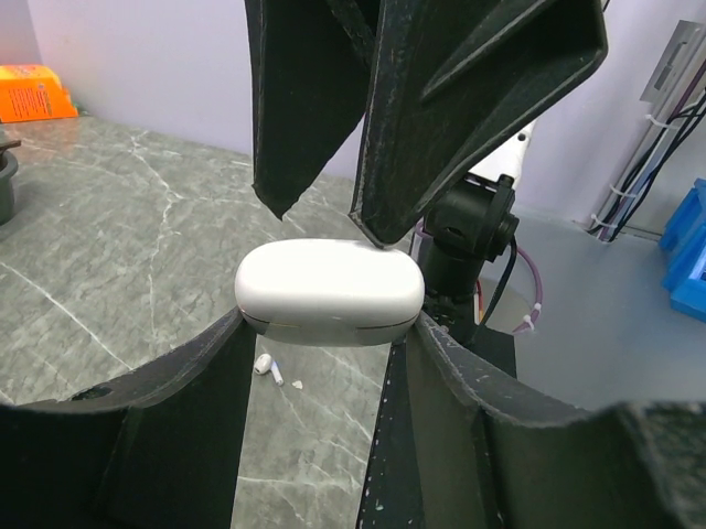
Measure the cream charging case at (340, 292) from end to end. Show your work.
Actual span ≈ 5.1 cm
Edges: (235, 292), (424, 292)
Span in the image = 424 - 235 = 189 px
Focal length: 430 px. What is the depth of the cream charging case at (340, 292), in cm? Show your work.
Distance = focal length * actual span / span in the image = 430 * 5.1 / 189 = 11.6 cm
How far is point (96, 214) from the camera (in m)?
0.526
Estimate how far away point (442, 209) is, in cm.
41.1
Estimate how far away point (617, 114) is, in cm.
62.4
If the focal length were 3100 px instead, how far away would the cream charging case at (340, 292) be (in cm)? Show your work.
Distance = focal length * actual span / span in the image = 3100 * 5.1 / 189 = 83.7 cm
